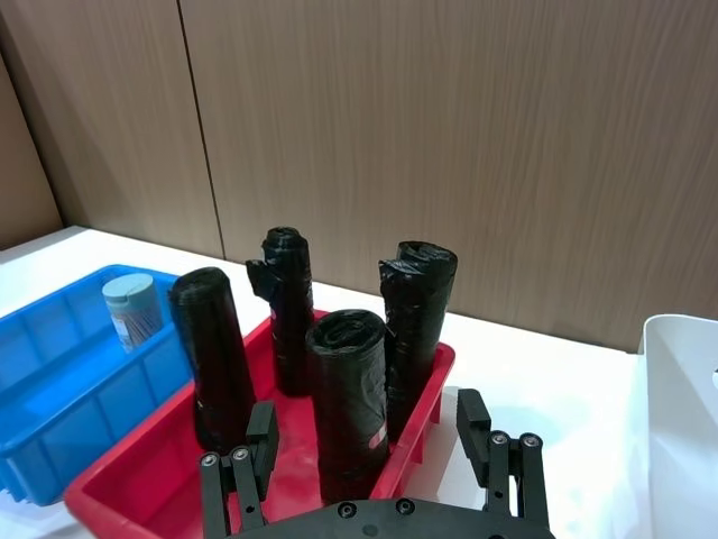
> Find the depth of point (463, 416). Use mm.
150 millimeters
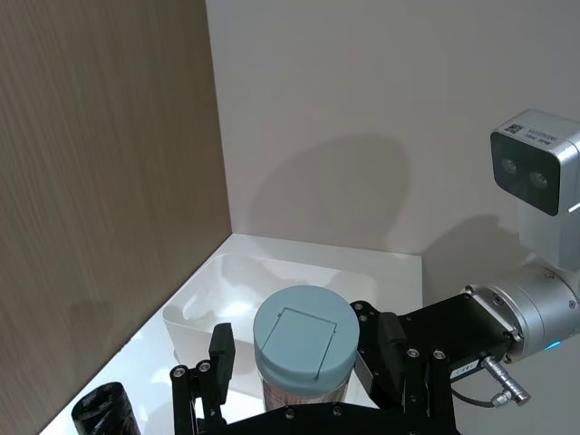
> Find the depth of point (111, 14). Use mm.
526 millimeters
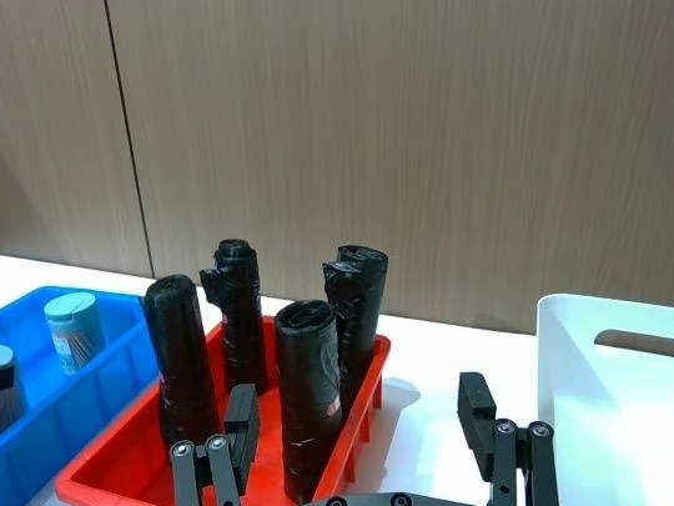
> Find the depth of point (345, 111). Use mm.
577 millimeters
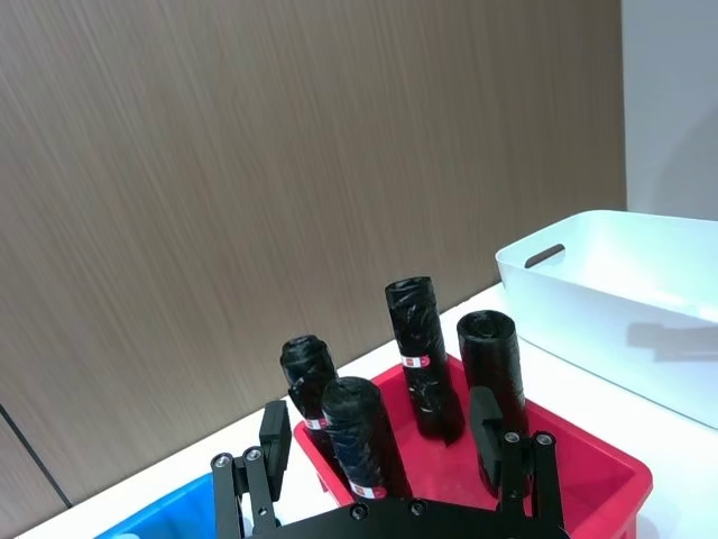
> Find the depth of point (264, 271). Use mm.
549 millimeters
